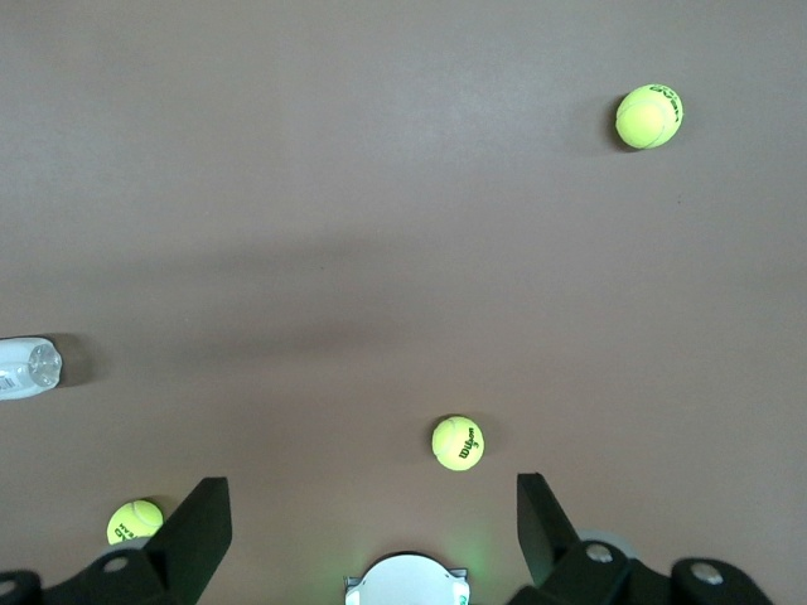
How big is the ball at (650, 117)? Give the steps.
Actual span ≈ 6.4 cm
Endpoints: (628, 95), (670, 137)
Span in the image = √((670 - 628)² + (137 - 95)²) = 59 px
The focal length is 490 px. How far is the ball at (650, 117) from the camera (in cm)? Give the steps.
Depth = focal length · actual span / span in the image = 490 · 6.4 / 59 = 53.2 cm
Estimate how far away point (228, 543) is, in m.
0.154
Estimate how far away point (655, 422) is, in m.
0.679
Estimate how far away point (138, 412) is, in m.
0.667
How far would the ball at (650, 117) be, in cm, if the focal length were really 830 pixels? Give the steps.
Depth = focal length · actual span / span in the image = 830 · 6.4 / 59 = 90.0 cm
